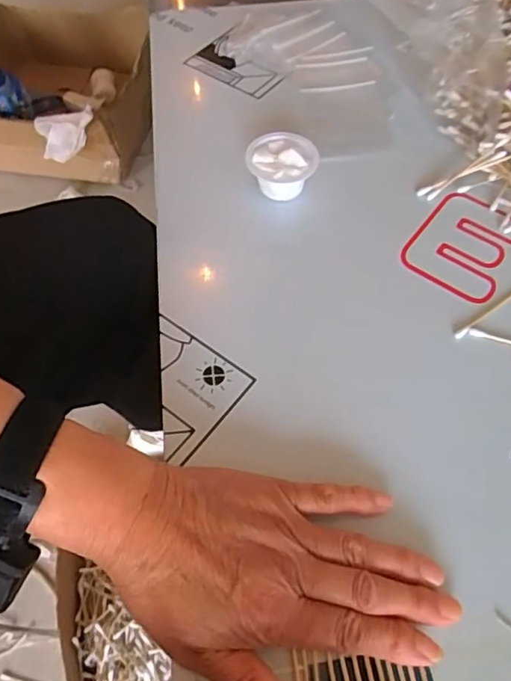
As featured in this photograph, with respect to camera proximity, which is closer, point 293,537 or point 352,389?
point 293,537

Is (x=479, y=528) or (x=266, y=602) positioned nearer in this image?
(x=266, y=602)

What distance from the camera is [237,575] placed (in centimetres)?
25.6

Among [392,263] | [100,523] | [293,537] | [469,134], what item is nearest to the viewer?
[100,523]

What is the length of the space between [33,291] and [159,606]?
0.248 metres

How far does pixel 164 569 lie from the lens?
253mm

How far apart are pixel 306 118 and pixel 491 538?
35.6cm

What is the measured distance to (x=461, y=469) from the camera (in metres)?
0.314

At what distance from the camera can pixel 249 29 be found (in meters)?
0.536

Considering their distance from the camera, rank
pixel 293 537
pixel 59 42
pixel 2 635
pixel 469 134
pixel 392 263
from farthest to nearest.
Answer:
pixel 59 42, pixel 2 635, pixel 469 134, pixel 392 263, pixel 293 537

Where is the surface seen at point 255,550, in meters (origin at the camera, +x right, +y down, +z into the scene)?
(0.000, 0.102, 0.266)

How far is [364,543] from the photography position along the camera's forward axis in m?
0.278

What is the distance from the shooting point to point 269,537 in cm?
27.2

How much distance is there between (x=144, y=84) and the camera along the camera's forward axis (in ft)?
3.291

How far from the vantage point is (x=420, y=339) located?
359 mm

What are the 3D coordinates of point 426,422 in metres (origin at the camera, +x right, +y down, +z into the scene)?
(0.104, 0.050, 0.330)

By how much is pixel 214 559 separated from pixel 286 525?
0.041 metres

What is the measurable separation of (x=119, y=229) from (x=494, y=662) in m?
0.345

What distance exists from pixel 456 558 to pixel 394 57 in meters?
0.435

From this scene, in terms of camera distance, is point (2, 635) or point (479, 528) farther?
point (2, 635)

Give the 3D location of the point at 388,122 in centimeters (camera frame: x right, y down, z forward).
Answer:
(11.6, -19.1, 46.9)

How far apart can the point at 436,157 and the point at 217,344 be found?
24.1 centimetres

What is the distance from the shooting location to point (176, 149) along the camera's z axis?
1.515ft
